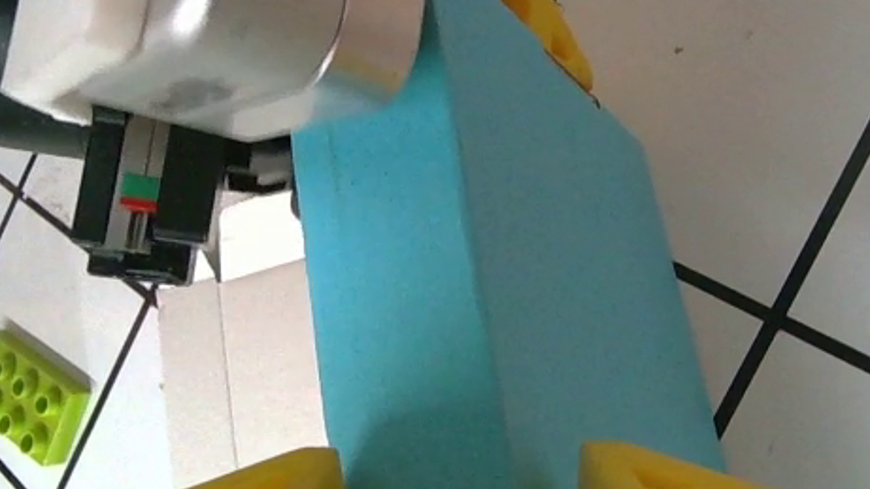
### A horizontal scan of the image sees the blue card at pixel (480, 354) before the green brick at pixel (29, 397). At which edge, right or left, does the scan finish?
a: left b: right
a

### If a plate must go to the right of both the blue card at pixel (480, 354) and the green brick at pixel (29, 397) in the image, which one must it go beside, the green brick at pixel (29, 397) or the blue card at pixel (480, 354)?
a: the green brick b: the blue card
b

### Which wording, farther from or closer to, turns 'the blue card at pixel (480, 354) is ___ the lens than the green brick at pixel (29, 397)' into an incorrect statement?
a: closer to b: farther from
b

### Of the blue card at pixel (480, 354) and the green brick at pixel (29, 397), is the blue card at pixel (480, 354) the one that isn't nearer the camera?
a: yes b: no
b

